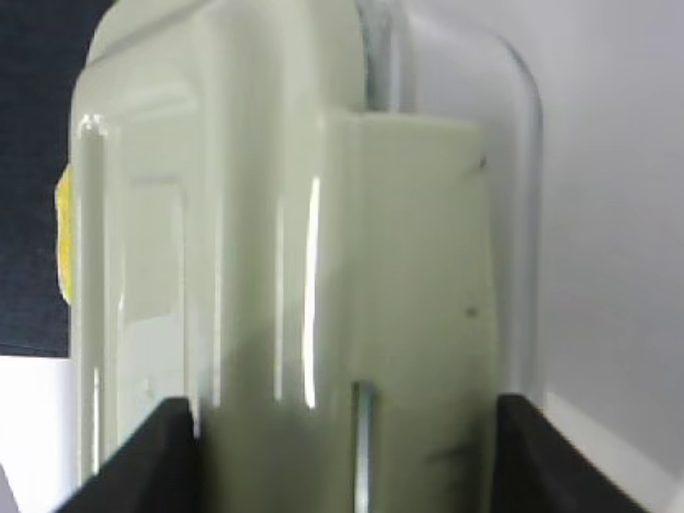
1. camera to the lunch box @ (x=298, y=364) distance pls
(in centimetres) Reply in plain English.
In this image, the depth of the lunch box @ (x=298, y=364) is roughly 9.5 cm.
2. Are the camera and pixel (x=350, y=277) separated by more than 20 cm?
no
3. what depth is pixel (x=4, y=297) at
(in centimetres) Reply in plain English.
Measured from the camera, pixel (x=4, y=297) is 35.2 cm away.
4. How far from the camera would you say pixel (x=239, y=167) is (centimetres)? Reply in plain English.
Pixel (x=239, y=167) lies at roughly 9.9 cm from the camera.
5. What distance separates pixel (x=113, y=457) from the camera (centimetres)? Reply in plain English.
Pixel (x=113, y=457) is at a depth of 10.0 cm.
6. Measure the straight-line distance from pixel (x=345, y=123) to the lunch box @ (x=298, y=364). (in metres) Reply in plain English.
As the crow flies, pixel (x=345, y=123) to the lunch box @ (x=298, y=364) is 0.029 m.
